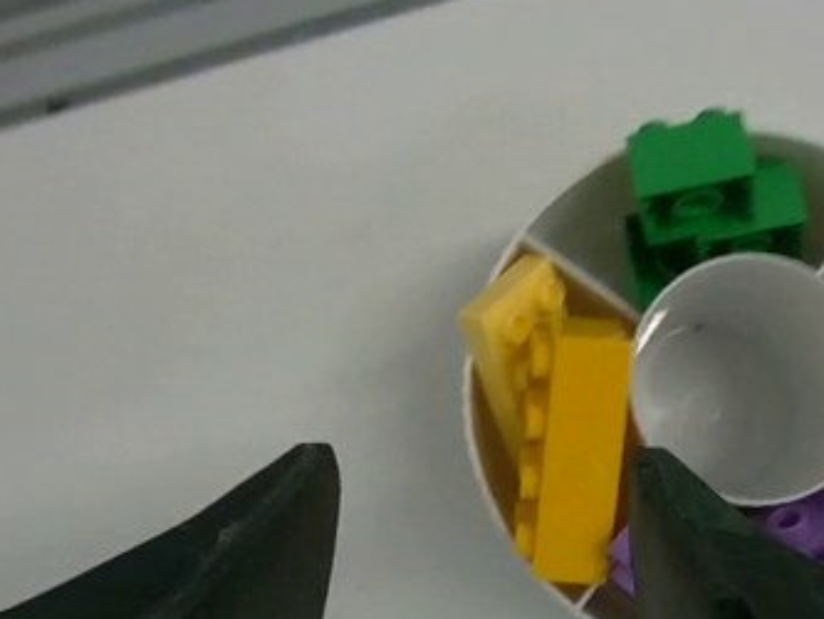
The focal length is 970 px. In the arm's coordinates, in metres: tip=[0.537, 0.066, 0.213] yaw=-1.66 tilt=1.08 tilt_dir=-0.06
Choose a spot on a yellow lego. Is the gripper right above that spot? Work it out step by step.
Yellow lego: pixel (523, 300)
Where the gripper would land: (518, 498)
Gap right in the image ≈ 0.001 m
Gap up in the image ≈ 0.053 m
Image right, in the arm's axes = (cos(yaw), sin(yaw)) = (cos(-1.66), sin(-1.66)) = (-0.089, -0.996)
Image up, in the arm's axes = (-sin(yaw), cos(yaw)) = (0.996, -0.089)
Move = gap right · image right + gap up · image up = 0.001 · (-0.089, -0.996) + 0.053 · (0.996, -0.089) = (0.053, -0.006) m
New position = tip + move = (0.537, 0.066) + (0.053, -0.006) = (0.590, 0.060) m
Length of the move = √(0.053² + (-0.006)²) = 0.053 m
Lined up (within 0.02 m)? 0.053 ≥ 0.02, so no
